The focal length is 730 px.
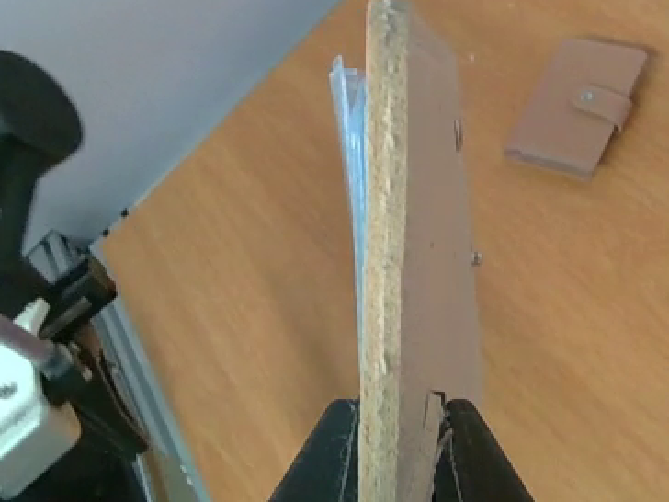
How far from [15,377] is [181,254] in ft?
1.275

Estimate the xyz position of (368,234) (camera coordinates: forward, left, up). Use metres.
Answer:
(0.080, -0.004, 0.002)

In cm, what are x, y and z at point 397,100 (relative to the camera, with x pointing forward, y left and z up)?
(8.3, -0.7, 1.8)

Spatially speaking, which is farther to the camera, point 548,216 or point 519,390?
point 548,216

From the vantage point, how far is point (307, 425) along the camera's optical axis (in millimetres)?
544

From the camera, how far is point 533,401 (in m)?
0.456

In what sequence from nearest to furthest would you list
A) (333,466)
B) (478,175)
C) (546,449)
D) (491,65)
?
(333,466) < (546,449) < (478,175) < (491,65)

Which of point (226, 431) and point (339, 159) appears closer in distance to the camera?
point (226, 431)

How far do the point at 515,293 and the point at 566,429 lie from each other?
0.098 metres

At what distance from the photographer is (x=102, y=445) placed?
40.9 centimetres

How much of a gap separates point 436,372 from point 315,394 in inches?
18.52

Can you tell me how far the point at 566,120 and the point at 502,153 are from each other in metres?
0.060

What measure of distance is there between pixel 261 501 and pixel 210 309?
0.179 metres

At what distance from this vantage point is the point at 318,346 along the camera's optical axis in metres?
0.568

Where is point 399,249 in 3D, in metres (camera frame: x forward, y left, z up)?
(0.080, -0.007, 0.000)

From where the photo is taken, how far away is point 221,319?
640mm

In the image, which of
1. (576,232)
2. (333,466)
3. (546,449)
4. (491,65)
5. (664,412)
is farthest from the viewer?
(491,65)

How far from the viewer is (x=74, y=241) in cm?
84.9

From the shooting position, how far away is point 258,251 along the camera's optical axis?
2.138 feet

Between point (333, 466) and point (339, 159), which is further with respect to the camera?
point (339, 159)

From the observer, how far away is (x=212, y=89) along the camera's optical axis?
32.14 inches

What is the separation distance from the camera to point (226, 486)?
561 mm

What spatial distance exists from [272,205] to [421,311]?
1.923 ft
